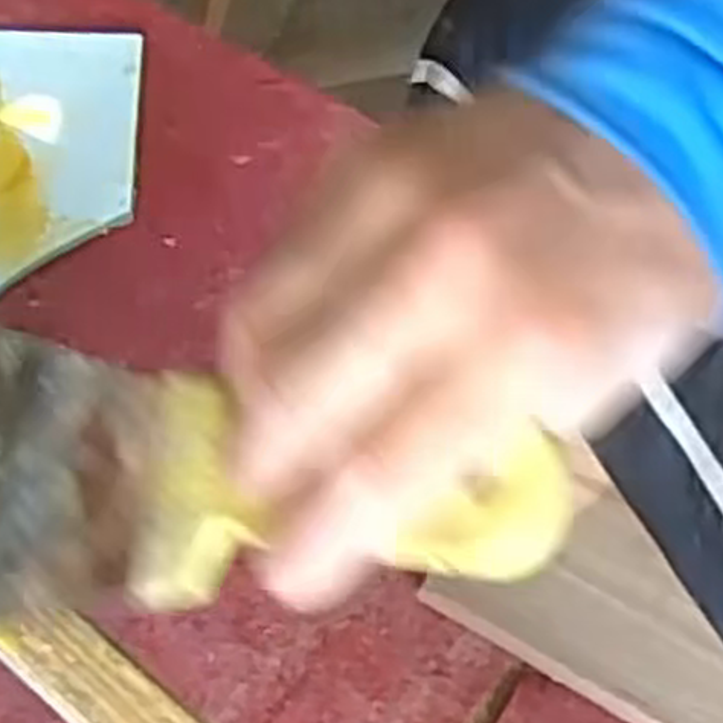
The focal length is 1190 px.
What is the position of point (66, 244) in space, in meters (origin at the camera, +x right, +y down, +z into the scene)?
(-0.137, -0.054, 0.549)

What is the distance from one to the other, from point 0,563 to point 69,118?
11.41 inches

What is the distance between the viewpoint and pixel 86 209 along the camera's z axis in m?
0.554

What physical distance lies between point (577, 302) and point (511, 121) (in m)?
0.051

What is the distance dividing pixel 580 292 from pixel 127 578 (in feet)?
0.483

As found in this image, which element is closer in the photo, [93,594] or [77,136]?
[93,594]

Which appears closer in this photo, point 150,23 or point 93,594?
point 93,594

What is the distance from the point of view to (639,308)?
0.252 metres

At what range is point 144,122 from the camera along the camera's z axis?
1.885 feet

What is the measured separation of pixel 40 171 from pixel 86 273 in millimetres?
56

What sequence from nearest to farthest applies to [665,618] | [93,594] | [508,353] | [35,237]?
1. [508,353]
2. [93,594]
3. [665,618]
4. [35,237]

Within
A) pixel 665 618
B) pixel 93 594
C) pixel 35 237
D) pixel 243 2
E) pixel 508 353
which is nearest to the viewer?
pixel 508 353

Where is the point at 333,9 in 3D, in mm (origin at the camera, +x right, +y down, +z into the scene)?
(-35, -431, 1476)

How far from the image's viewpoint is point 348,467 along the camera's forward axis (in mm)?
257

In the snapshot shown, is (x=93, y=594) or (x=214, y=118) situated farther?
(x=214, y=118)

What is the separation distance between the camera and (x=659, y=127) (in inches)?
10.37

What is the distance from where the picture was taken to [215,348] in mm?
545

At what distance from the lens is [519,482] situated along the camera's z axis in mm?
259

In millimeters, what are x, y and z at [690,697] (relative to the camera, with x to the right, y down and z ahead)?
(130, 133, 481)

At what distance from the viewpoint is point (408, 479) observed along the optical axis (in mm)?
257

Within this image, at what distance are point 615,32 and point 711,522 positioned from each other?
8.68 inches

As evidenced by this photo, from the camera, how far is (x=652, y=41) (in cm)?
26.8

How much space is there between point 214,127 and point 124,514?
29.7cm
